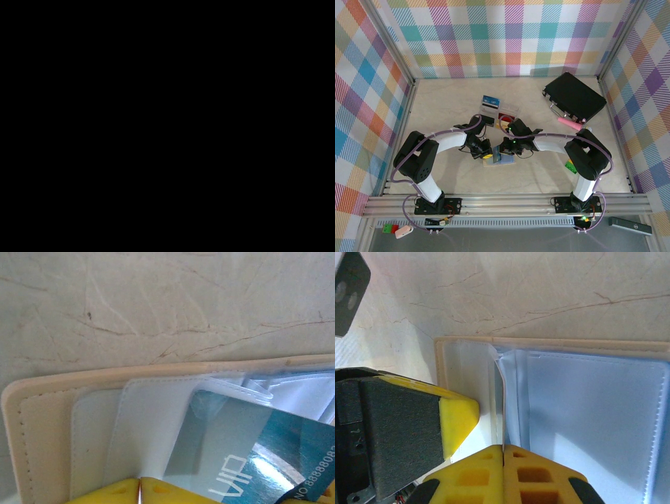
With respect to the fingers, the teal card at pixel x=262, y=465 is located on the right.
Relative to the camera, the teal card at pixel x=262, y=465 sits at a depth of 8.8 cm.
